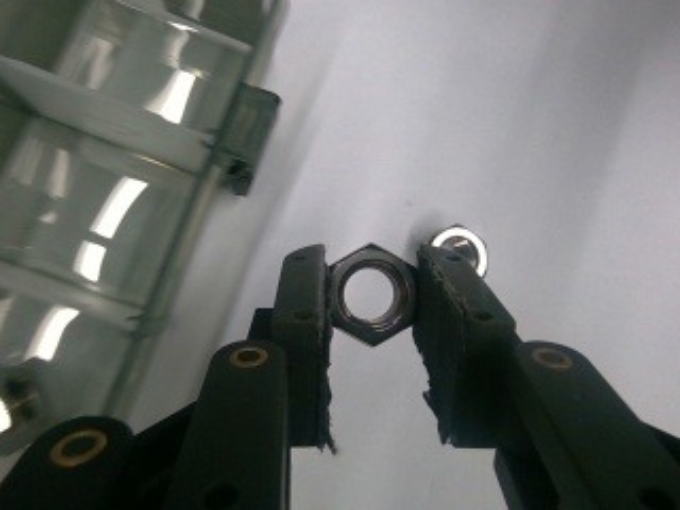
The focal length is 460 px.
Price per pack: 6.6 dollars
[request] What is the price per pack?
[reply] 6.6 dollars
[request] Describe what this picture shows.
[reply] A black two-fingered gripper holds a hex nut above a pale surface, with another small metal piece behind one finger and a clear compartment box to the left.
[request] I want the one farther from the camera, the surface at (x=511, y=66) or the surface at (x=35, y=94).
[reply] surface at (x=511, y=66)
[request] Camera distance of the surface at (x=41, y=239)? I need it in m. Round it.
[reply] 0.14
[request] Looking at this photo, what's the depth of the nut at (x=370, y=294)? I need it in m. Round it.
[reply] 0.16
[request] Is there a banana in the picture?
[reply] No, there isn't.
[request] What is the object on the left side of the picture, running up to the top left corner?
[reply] It is a clear plastic box with divided compartments.
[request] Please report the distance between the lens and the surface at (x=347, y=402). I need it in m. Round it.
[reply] 0.15
